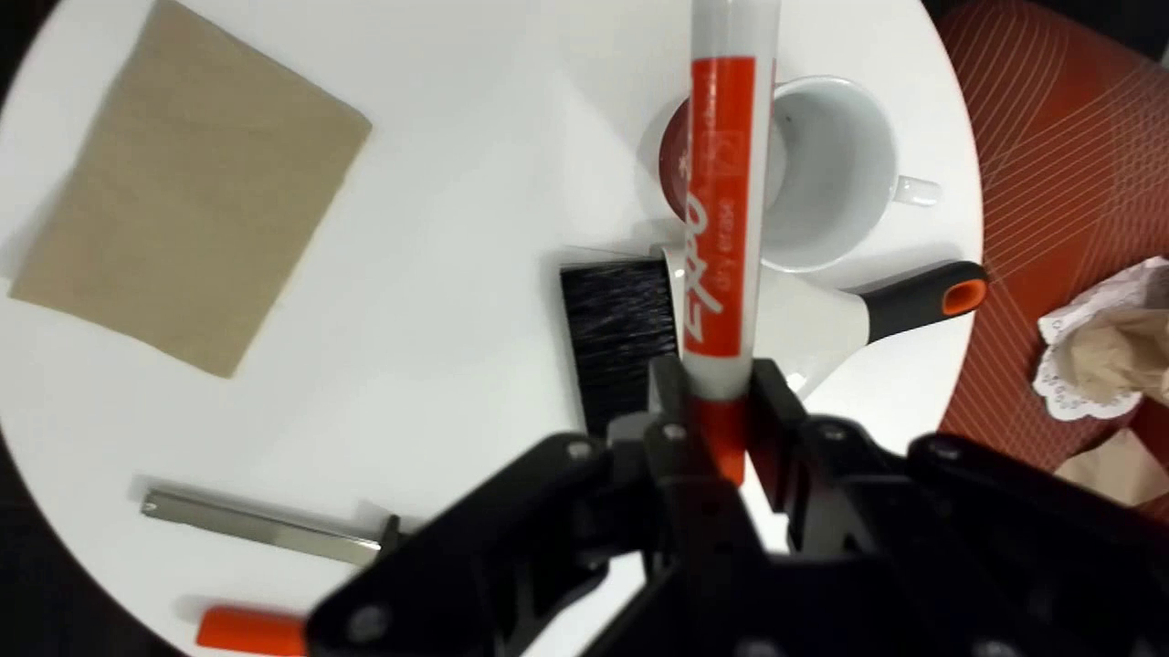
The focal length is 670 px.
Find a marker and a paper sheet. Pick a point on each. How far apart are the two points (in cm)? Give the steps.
Marker: pixel (726, 229), depth ≈ 14.6 cm
Paper sheet: pixel (196, 192), depth ≈ 34.0 cm
Offset across the image ≈ 23.4 cm
Depth offset = 34.0 − 14.6 = 19.4 cm
Total distance = √(offset across the image² + depth offset²) = √(23.4² + 19.4²) = 30.4 cm
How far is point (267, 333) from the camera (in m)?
0.378
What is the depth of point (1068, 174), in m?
0.864
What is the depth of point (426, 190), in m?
0.370
